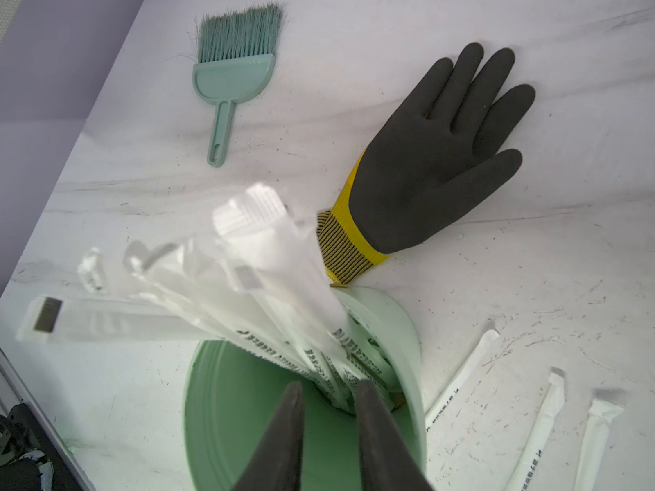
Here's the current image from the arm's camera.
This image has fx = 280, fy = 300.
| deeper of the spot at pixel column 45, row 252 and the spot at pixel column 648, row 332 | the spot at pixel column 45, row 252 |
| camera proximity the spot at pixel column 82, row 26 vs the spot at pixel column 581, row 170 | the spot at pixel column 581, row 170 |
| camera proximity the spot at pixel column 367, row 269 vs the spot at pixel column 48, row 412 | the spot at pixel column 367, row 269 |
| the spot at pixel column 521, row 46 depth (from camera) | 248mm |
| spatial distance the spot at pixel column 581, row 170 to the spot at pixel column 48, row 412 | 653mm |
